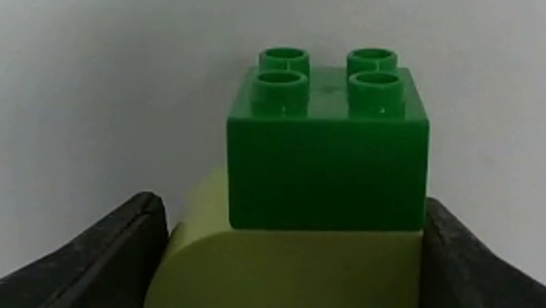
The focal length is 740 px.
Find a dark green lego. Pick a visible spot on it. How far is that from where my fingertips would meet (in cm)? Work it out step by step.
Where the fingertips would meet: at (285, 213), depth ~ 14.9 cm
Dark green lego: at (323, 141), depth ~ 11.4 cm
Ahead = object depth - fingertip depth = 11.4 - 14.9 = -3.5 cm
Right of the fingertips ~ 0.7 cm
Down from the fingertips ~ -1.5 cm
Distance = sqrt(ahead**2 + right**2 + down**2) = sqrt((-3.5)**2 + 0.7**2 + (-1.5)**2) = 3.9 cm
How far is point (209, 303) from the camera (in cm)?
12.5
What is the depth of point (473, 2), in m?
0.18
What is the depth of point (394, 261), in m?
0.12
